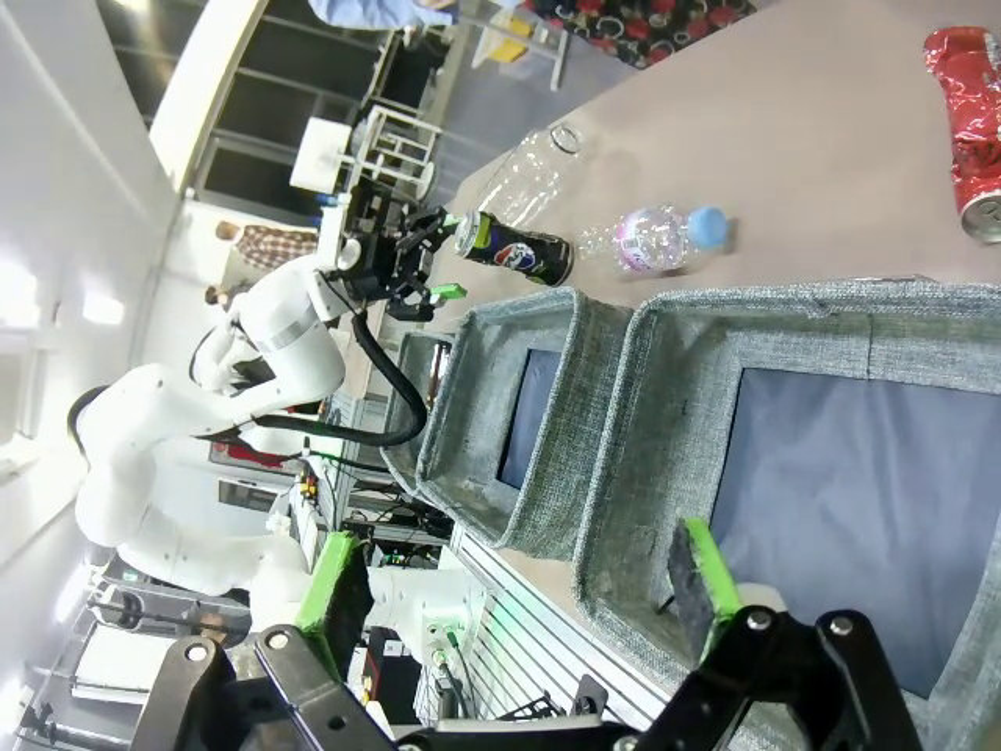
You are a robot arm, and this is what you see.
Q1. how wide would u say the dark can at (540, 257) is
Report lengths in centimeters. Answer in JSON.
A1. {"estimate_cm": 4.5}

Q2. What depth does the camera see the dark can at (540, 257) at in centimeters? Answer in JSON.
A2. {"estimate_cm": 64.0}

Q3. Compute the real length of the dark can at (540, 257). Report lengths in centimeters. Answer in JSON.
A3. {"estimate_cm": 14.0}

